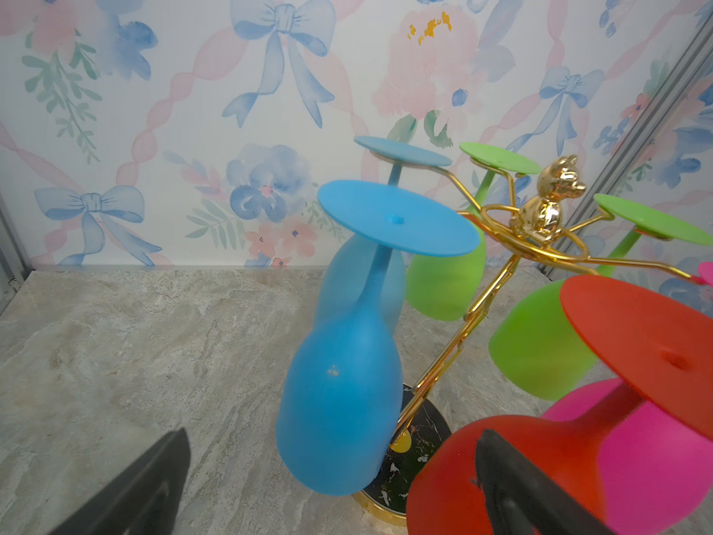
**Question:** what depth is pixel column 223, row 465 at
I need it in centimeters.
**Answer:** 30.6 cm.

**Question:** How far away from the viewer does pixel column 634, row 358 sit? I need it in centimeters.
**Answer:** 10.0 cm.

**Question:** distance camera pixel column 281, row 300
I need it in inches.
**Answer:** 20.5 in.

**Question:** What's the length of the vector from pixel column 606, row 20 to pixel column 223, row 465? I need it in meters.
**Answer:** 0.880 m.

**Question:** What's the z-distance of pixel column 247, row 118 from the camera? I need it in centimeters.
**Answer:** 46.0 cm.

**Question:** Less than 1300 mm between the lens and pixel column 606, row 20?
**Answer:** Yes.

